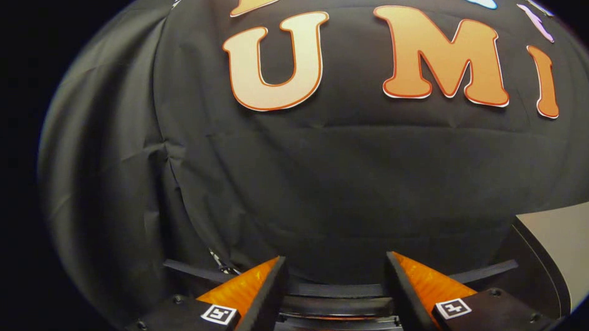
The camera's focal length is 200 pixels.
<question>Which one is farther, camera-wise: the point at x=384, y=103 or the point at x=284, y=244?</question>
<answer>the point at x=284, y=244</answer>
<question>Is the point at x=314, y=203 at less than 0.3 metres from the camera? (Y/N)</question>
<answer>N</answer>
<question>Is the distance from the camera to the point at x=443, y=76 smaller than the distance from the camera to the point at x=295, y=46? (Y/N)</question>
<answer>Y</answer>
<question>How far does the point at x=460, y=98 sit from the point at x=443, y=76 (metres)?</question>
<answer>0.078 metres</answer>
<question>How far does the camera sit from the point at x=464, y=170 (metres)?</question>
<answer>0.405 metres</answer>
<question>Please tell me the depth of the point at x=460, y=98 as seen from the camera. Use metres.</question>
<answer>0.354 metres</answer>
